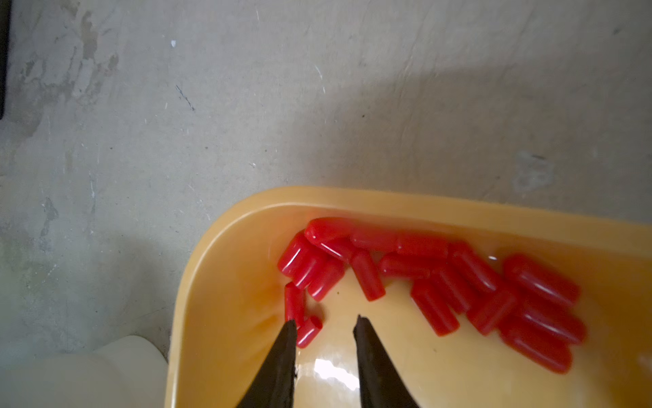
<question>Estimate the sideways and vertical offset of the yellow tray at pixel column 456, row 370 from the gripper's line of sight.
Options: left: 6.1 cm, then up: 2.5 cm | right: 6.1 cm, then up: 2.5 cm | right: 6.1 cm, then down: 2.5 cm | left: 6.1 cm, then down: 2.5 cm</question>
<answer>right: 6.1 cm, then down: 2.5 cm</answer>
